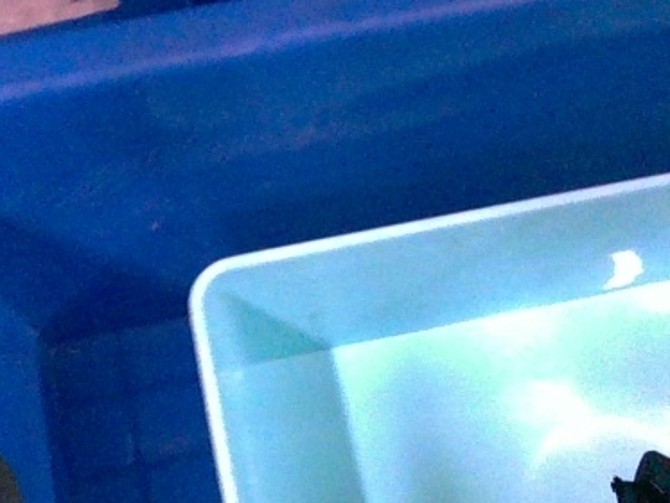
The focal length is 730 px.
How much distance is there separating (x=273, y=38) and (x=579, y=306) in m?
0.20

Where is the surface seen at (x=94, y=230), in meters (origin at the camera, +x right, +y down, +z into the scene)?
(-0.078, -0.007, 0.232)

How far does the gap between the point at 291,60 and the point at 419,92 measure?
4.1 cm

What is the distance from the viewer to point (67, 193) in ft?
0.69

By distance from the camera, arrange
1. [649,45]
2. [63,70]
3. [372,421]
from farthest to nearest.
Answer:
[372,421] → [649,45] → [63,70]

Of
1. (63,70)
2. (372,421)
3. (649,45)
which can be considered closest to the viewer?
(63,70)

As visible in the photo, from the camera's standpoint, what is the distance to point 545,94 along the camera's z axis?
0.23m

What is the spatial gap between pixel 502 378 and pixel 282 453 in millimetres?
99

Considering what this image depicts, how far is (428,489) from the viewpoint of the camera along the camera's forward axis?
29.5 cm

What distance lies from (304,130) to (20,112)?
0.08m

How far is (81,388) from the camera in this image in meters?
0.31

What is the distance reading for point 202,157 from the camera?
21.2 cm

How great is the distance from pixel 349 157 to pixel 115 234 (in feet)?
0.26

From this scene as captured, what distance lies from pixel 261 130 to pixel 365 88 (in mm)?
30

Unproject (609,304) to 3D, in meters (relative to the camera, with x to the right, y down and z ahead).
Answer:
(0.119, 0.024, 0.330)

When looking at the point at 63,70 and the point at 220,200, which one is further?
the point at 220,200

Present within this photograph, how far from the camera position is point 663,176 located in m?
0.23

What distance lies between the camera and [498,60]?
20.7 centimetres

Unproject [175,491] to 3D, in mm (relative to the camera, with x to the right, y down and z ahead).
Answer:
(-67, 102, 296)

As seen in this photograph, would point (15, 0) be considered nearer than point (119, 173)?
No

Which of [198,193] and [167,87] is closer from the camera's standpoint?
[167,87]

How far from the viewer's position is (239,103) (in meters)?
0.20

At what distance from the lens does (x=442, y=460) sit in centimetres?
30.0
